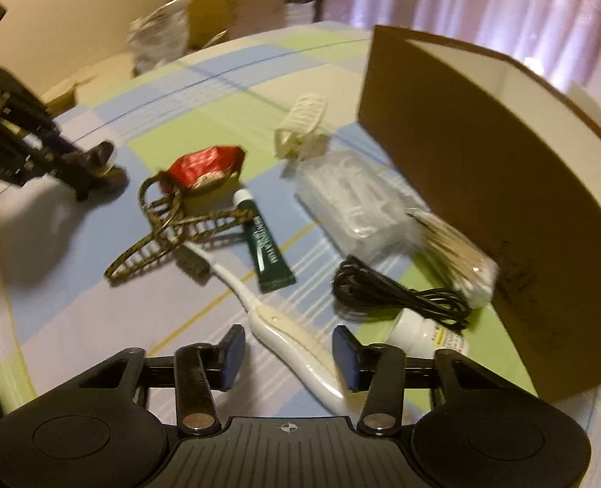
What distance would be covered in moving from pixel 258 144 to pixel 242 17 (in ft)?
3.540

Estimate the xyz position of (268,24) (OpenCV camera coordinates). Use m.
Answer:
(-0.132, -0.986, 1.118)

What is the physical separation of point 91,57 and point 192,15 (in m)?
0.599

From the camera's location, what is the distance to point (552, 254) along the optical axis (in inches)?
5.45

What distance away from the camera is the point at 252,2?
956 mm

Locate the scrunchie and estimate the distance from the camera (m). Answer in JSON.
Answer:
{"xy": [102, 158], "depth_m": 0.210}

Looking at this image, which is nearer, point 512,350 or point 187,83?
point 512,350

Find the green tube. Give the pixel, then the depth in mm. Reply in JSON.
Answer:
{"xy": [266, 249], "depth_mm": 200}

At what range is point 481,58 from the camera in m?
0.293

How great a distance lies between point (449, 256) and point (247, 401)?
0.153 meters

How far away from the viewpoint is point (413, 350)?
153 mm

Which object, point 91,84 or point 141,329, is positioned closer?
point 141,329

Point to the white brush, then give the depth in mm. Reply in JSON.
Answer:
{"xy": [289, 336], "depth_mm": 164}

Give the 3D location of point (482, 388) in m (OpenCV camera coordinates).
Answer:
(0.051, 0.039, 0.068)

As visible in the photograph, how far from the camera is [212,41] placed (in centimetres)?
97.5

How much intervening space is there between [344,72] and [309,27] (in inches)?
11.41

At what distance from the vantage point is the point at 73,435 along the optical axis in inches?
1.54

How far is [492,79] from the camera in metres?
0.324

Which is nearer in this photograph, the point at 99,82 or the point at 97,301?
the point at 97,301

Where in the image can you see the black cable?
(396, 295)

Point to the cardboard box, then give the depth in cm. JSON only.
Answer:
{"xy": [474, 171], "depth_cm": 18.9}

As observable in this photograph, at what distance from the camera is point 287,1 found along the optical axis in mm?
1118
